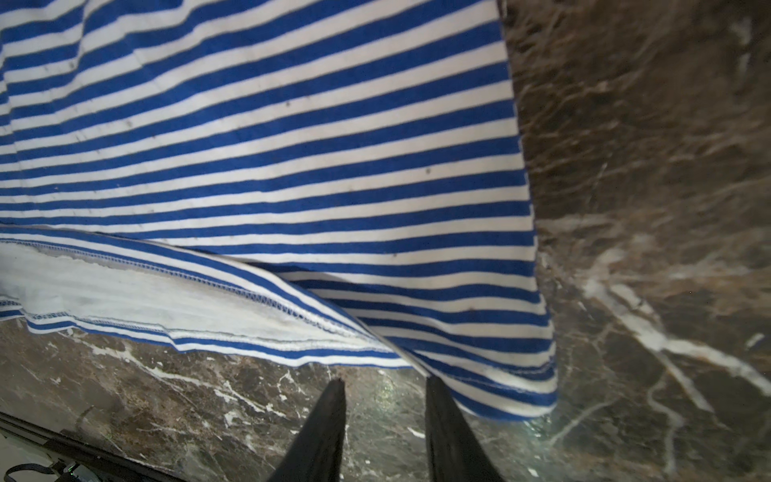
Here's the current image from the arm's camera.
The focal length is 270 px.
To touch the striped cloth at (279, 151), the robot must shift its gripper 41 millimeters to the left, 70 millimeters up and 43 millimeters forward.
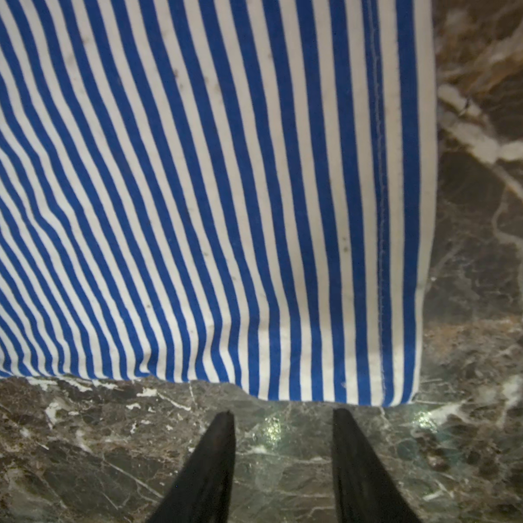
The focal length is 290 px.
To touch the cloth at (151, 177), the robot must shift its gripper 51 millimeters to the left, 64 millimeters up and 50 millimeters forward.
